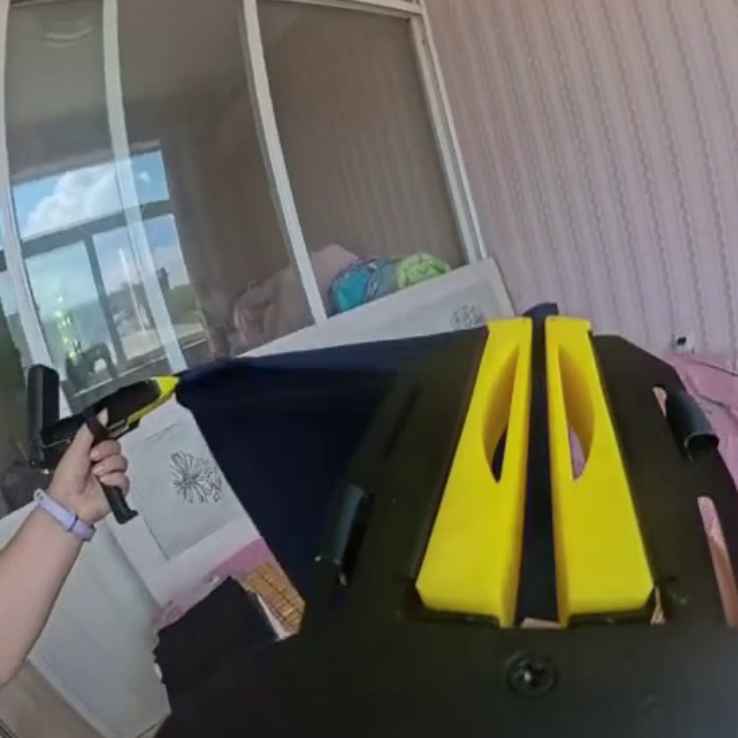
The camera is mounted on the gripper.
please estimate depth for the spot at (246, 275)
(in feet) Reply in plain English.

I'd estimate 5.0 feet.

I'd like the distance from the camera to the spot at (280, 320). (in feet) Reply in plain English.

5.2 feet, roughly.

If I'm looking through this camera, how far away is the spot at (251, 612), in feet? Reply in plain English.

About 3.1 feet.

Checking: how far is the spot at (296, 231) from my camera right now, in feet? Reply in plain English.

Depth: 5.1 feet.

